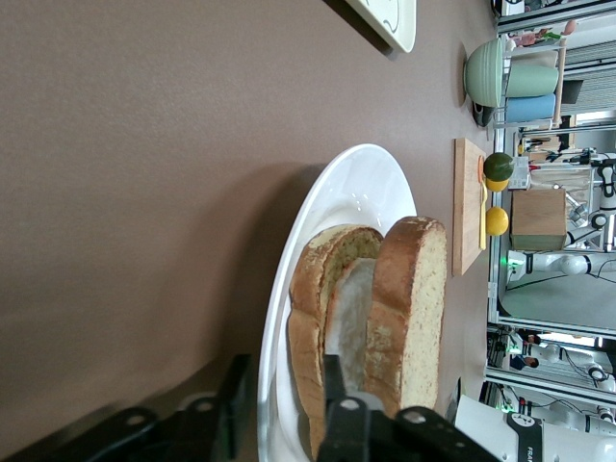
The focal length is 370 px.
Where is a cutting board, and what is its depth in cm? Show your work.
Location: (467, 187)
Edges: (468, 268), (470, 142)
Span in the image = √((470 - 468)² + (268 - 142)²) = 126 px
Actual span ≈ 23.5 cm
Distance from the camera = focal length · actual span / span in the image = 370 · 23.5 / 126 = 69.0 cm
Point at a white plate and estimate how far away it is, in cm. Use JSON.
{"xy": [362, 188], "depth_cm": 23.0}
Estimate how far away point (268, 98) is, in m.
0.184
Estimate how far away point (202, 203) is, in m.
0.150
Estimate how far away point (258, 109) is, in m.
0.177
